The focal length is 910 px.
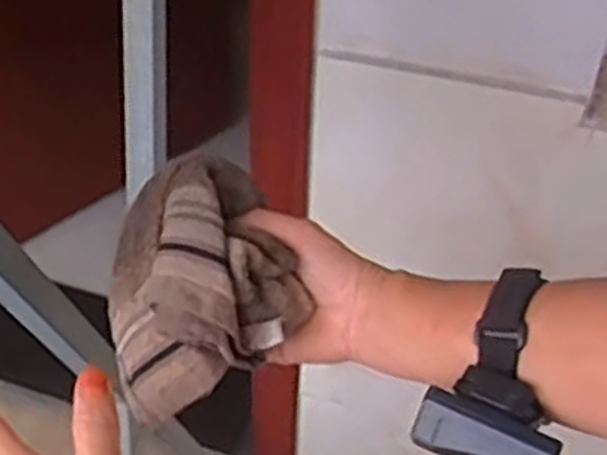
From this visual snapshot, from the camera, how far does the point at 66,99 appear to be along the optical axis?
1898mm

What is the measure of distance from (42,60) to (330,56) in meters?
0.929

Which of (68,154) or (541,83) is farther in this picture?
(68,154)

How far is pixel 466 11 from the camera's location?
3.226 ft

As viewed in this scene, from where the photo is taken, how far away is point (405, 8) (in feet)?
3.292

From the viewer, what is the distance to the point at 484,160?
1101 millimetres

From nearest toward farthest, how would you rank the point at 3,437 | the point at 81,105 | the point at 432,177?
the point at 3,437
the point at 432,177
the point at 81,105

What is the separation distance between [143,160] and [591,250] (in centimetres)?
62.1

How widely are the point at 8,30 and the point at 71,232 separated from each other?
0.509 meters

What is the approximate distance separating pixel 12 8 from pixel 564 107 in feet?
3.651

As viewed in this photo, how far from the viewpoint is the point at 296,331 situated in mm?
584

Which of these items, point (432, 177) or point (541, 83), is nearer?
point (541, 83)

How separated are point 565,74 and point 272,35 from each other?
0.329m

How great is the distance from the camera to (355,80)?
108.7 cm

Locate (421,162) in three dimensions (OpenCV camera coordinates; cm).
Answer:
(14.0, -7.8, 112.9)

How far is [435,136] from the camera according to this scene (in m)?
1.103

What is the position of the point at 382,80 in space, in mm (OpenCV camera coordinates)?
(89, -168, 1076)

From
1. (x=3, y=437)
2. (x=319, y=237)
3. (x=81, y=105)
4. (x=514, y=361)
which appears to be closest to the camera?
(x=3, y=437)

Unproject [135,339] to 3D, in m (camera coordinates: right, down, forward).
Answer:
(-0.104, 0.069, 0.555)

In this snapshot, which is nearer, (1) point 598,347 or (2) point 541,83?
(1) point 598,347

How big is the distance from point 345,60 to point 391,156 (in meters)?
0.138

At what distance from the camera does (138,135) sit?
70.6 centimetres

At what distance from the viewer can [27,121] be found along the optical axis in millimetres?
1947
